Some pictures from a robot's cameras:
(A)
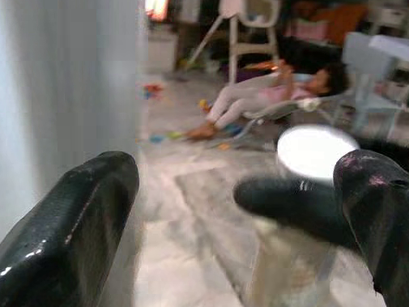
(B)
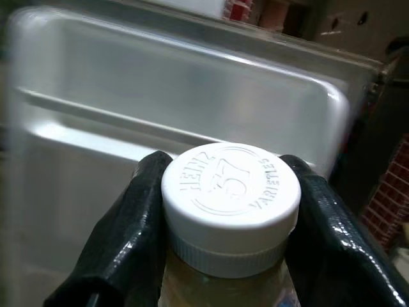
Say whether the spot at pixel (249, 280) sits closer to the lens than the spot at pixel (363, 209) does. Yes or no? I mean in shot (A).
no

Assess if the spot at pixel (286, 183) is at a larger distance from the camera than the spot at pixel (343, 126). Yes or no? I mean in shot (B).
no

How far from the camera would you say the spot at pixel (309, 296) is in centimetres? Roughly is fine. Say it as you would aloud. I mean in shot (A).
eighty-three centimetres

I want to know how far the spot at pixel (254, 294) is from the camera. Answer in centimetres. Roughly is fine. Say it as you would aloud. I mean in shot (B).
seven centimetres

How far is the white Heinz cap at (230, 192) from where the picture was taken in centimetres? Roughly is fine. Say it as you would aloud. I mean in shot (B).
seven centimetres

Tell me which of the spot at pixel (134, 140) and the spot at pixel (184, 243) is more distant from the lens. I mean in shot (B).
the spot at pixel (134, 140)

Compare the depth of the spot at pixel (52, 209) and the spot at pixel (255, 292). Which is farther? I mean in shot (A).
the spot at pixel (255, 292)

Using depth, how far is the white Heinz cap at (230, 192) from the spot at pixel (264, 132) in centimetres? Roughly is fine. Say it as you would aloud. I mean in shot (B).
twenty-six centimetres

